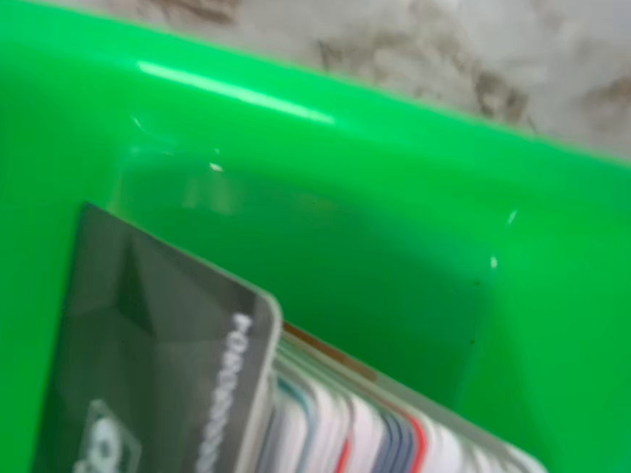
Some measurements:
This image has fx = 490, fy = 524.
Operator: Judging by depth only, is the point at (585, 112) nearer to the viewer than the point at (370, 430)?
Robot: No
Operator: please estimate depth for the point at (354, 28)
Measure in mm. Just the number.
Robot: 112
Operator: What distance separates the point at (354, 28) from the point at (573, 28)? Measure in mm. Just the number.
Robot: 43
